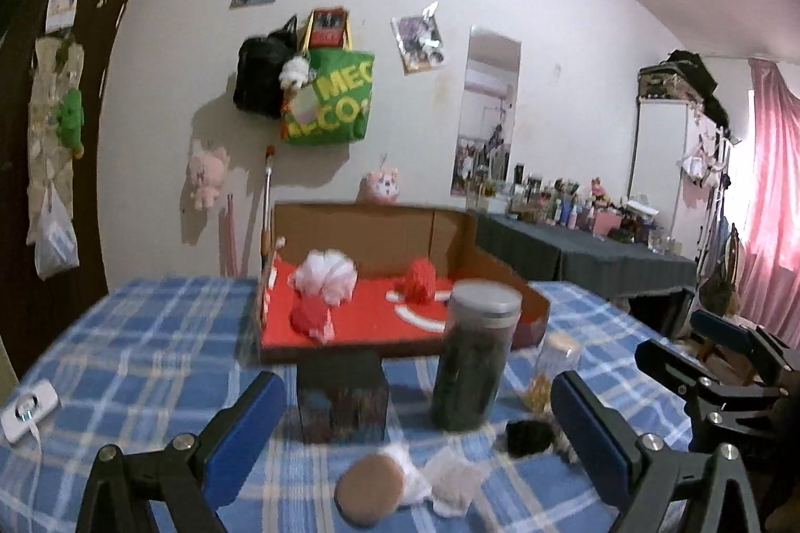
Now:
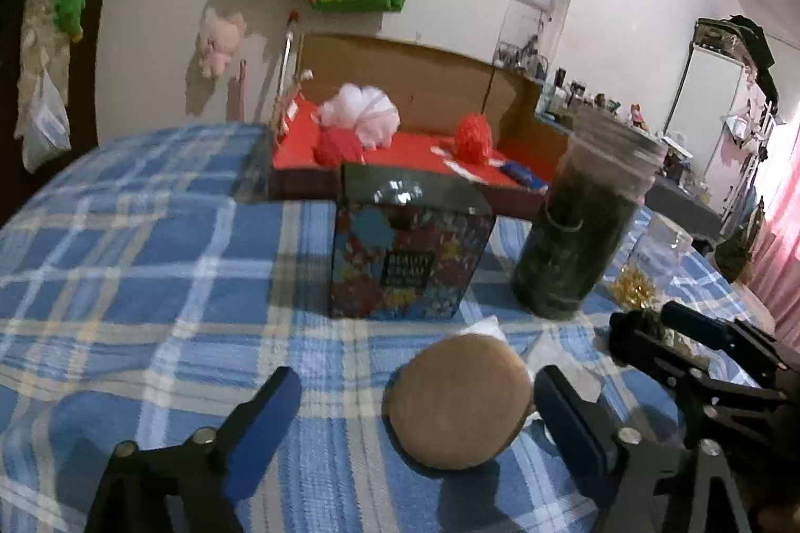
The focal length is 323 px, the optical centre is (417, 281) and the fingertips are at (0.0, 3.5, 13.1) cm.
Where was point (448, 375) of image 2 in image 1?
[363, 478]
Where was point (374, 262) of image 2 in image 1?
[323, 416]
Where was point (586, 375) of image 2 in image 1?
[470, 472]
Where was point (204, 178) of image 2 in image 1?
[213, 340]
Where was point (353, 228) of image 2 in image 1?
[307, 400]
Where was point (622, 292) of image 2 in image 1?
[530, 399]
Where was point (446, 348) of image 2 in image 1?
[364, 463]
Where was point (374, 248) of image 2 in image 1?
[321, 409]
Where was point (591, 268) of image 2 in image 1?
[482, 395]
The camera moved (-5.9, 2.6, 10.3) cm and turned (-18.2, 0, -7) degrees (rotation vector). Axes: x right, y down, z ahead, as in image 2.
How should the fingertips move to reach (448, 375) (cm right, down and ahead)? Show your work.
Match in image 1: (363, 478)
Lens distortion: too large to triangulate
Depth ~ 11.1 cm
Right of the camera = (x - centre x) * depth / focal length = (448 - 417) * 11.1 / 323 = 1.1 cm
Down from the camera = (y - centre y) * depth / focal length = (375 - 281) * 11.1 / 323 = 3.2 cm
Offset = (right, down, depth) - fingertips = (1.1, 3.2, 11.1) - (0.0, 3.5, 13.1) = (1.1, -0.3, -2.0) cm
If I closed now, would that point be between the fingertips? yes
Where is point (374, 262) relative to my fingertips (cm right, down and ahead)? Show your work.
Match in image 1: (323, 416)
Lens distortion: too large to triangulate
Depth ~ 13.7 cm
Right of the camera = (x - centre x) * depth / focal length = (374 - 417) * 13.7 / 323 = -1.8 cm
Down from the camera = (y - centre y) * depth / focal length = (262 - 281) * 13.7 / 323 = -0.8 cm
Offset = (right, down, depth) - fingertips = (-1.8, -0.8, 13.7) - (0.0, 3.5, 13.1) = (-1.8, -4.3, 0.6) cm
If I closed now, would that point be between the fingertips? no
